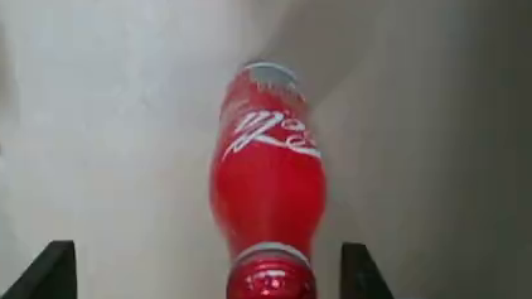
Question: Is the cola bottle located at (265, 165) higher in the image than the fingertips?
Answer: Yes.

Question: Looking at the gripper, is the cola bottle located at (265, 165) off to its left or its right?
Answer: Right.

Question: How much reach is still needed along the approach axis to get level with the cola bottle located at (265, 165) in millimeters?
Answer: 44 mm.

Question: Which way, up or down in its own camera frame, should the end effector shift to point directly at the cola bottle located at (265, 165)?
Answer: Up.

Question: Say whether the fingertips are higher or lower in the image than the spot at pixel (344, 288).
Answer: Higher.

